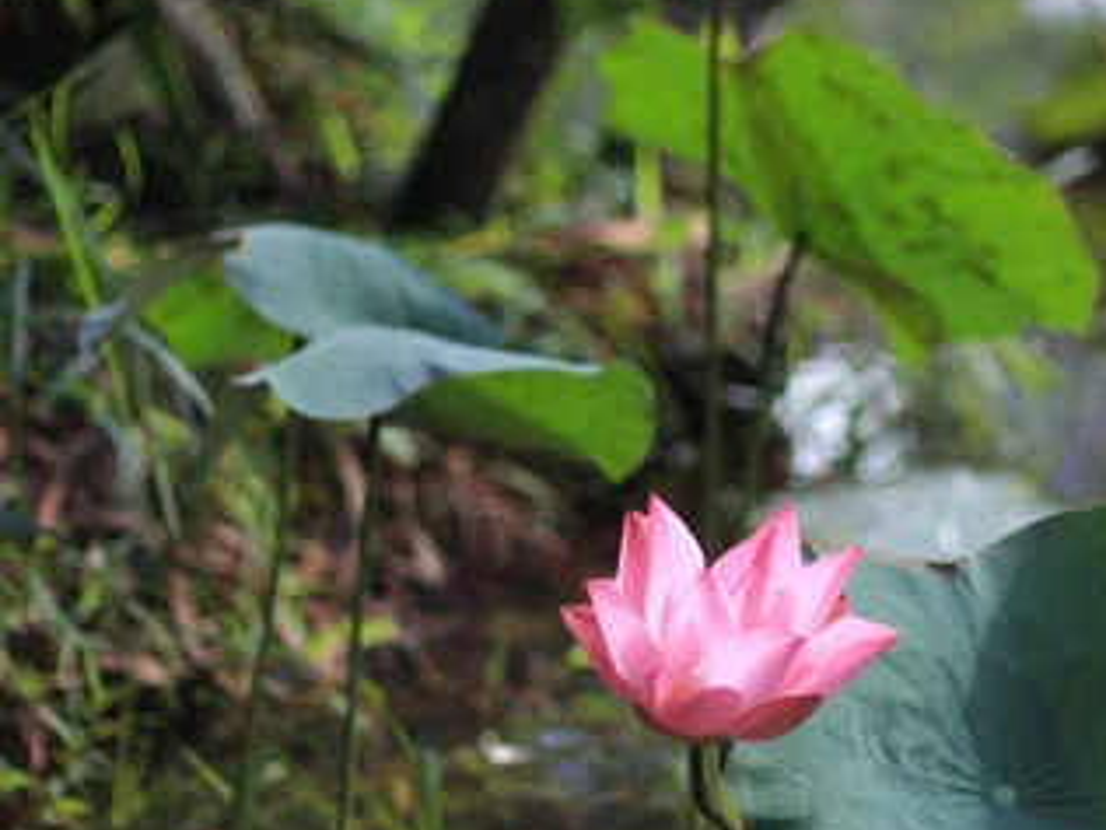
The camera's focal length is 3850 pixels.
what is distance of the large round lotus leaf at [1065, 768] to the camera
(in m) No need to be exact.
2.1 m

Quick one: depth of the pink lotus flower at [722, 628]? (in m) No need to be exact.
1.9 m

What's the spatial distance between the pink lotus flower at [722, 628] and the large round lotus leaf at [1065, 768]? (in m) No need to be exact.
0.3 m

